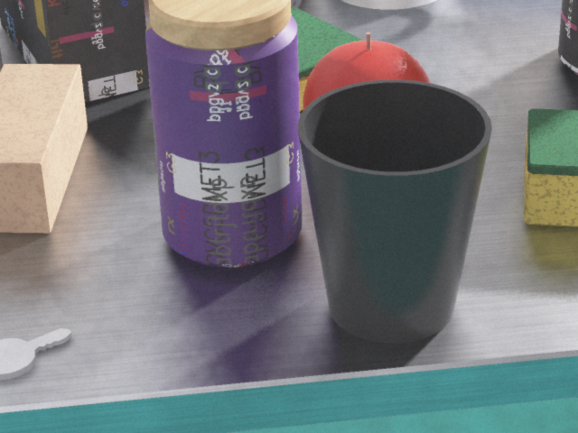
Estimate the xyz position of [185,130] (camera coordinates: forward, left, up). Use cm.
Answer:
(73.3, 5.1, 4.2)

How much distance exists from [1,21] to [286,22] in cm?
36.1

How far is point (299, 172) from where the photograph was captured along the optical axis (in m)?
0.776

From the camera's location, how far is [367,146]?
2.426 ft

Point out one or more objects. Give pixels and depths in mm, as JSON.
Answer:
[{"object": "jar", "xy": [226, 127], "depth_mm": 726}, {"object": "cup", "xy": [393, 216], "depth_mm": 670}]

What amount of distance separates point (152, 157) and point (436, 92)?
0.218 metres

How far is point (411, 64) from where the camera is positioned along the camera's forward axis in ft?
2.732

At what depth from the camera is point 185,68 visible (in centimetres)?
71.3

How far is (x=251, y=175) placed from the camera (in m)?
0.744

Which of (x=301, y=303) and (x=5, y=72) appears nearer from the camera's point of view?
(x=301, y=303)

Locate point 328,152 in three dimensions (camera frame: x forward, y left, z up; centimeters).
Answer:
(72.6, -1.9, 3.1)

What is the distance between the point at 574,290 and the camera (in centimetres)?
75.5

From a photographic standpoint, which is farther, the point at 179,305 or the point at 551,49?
the point at 551,49

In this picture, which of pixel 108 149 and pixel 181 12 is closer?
pixel 181 12

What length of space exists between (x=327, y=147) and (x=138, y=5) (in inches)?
9.47

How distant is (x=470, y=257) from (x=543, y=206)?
51 mm

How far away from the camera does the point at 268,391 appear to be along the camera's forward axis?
2.303ft

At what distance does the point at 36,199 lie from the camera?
79.8cm
